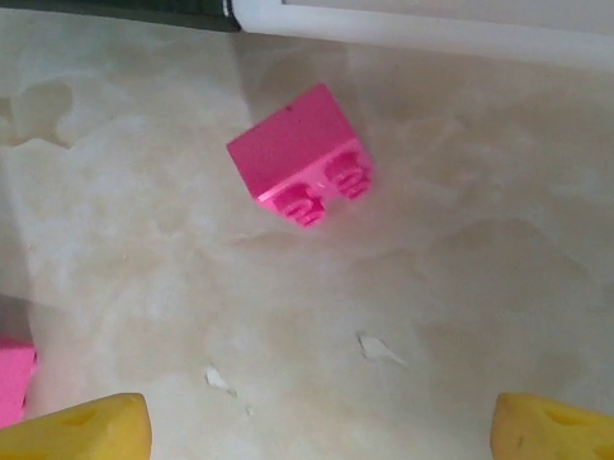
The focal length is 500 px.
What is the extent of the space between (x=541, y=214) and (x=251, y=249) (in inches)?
3.48

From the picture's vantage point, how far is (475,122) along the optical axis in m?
0.149

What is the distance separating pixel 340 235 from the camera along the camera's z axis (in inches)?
6.13

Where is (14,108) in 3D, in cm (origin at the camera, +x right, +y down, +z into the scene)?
(-11.7, -4.9, 20.2)

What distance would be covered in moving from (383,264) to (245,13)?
82mm

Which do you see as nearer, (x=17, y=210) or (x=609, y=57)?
(x=609, y=57)

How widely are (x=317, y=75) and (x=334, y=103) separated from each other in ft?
0.136

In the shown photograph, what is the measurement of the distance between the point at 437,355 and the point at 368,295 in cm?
2.6

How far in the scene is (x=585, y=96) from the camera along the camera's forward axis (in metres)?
0.142

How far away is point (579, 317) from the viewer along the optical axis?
133mm

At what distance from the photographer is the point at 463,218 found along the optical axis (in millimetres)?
146

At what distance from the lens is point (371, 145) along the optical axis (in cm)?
15.7

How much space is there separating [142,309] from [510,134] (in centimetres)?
13.1

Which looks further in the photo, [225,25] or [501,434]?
[225,25]

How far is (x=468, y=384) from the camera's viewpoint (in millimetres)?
138

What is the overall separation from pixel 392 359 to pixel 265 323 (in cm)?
4.1

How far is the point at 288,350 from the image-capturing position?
0.155m

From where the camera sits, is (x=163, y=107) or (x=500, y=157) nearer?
(x=500, y=157)

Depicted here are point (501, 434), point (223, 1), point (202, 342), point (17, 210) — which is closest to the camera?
point (501, 434)

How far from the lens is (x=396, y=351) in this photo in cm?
14.5

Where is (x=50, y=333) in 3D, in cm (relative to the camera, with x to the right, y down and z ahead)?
(-9.2, 3.7, 18.0)

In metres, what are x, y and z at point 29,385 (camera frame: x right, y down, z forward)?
(-0.099, 0.056, 0.179)

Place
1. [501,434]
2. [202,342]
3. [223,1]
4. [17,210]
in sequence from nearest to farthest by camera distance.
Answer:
[501,434] → [223,1] → [202,342] → [17,210]
